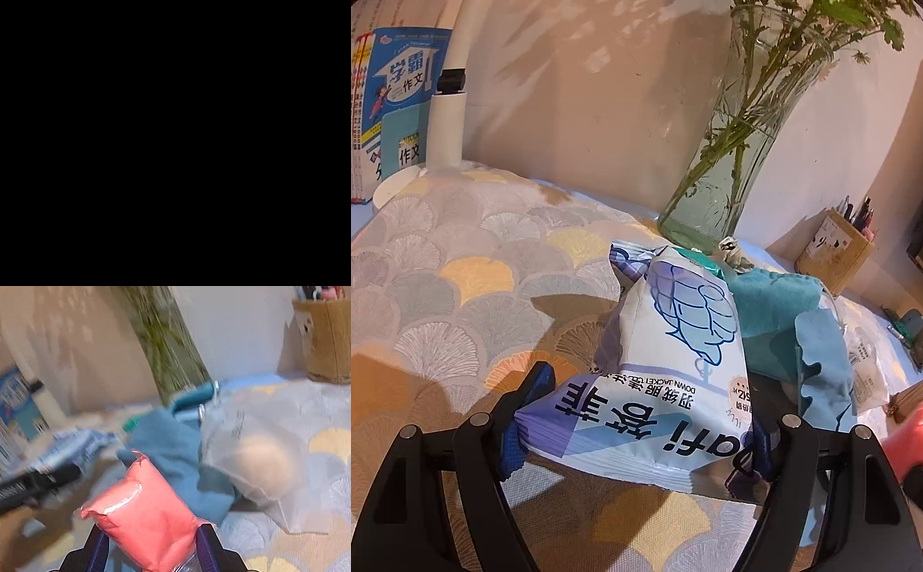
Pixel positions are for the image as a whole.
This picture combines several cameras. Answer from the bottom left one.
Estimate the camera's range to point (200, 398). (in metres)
0.228 meters

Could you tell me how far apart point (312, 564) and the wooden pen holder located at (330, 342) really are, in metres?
0.262 meters

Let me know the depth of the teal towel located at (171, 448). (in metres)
0.180 meters

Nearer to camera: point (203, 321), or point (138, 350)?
point (203, 321)

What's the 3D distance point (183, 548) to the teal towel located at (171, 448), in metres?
0.083 meters

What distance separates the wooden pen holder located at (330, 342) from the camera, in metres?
0.249 meters

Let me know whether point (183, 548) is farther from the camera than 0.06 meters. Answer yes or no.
yes

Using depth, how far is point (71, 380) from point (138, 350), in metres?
0.190 meters

